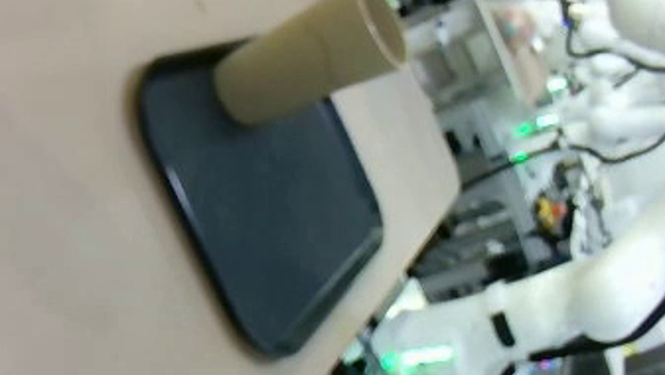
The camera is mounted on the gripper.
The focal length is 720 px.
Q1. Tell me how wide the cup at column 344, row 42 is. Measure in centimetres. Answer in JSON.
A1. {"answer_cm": 7.3}

